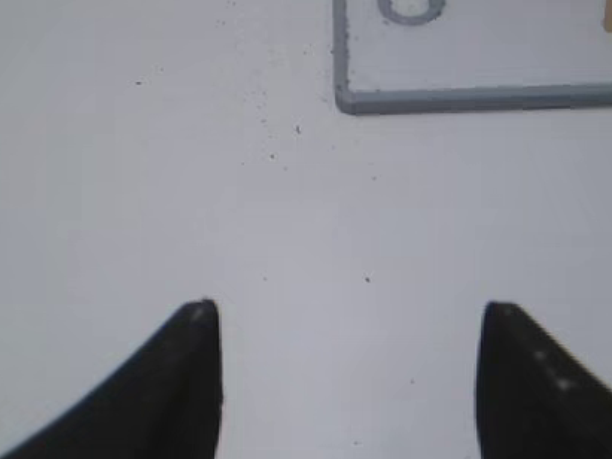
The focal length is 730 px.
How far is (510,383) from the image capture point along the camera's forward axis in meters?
0.102

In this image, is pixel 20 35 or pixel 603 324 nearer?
pixel 603 324

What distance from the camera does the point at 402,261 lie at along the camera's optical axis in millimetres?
361

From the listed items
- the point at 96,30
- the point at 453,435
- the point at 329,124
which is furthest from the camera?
the point at 96,30

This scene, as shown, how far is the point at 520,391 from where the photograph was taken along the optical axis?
3.85 inches

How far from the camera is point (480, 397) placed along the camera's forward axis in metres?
0.118

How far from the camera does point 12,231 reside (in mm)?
396

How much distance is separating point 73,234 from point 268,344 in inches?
4.85

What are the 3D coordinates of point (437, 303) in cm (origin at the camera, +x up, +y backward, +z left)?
(-3.5, -34.8, -6.2)

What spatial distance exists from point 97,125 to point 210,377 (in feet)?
1.107

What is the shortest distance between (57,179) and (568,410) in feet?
1.203

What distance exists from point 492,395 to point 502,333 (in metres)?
0.011

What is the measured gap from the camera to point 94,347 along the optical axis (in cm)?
35.9

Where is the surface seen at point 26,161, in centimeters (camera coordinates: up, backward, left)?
(3.8, -41.7, 15.7)

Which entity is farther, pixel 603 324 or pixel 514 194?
pixel 514 194

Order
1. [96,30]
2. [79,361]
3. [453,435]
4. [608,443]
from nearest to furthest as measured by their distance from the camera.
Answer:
[608,443] < [453,435] < [79,361] < [96,30]

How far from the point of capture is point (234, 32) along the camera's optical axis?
1.466 ft

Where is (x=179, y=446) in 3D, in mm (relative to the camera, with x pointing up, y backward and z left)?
(-28, -99, 16)

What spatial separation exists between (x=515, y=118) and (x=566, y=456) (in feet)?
1.096

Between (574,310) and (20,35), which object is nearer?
(574,310)

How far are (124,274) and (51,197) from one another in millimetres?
67

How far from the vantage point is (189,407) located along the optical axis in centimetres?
10.2

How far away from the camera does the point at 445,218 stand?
1.212 feet
